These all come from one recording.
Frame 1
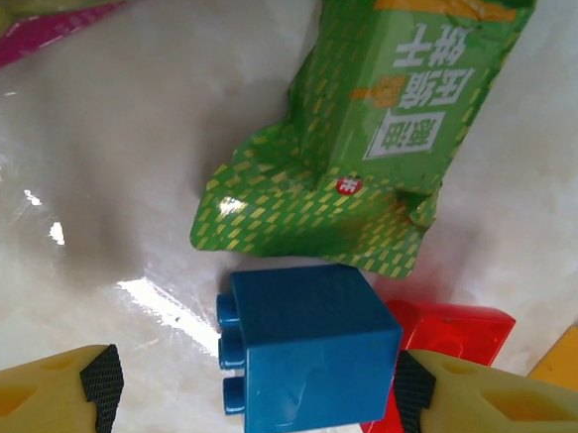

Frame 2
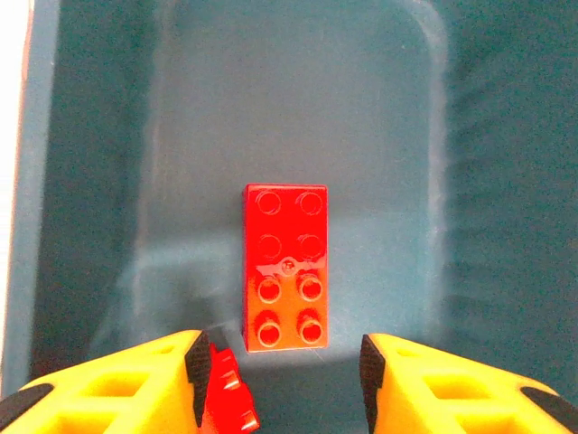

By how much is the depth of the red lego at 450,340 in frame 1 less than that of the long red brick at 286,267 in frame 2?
0.9 inches.
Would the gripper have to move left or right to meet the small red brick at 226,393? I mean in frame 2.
Left.
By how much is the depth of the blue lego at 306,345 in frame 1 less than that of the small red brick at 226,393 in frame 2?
1.3 inches.
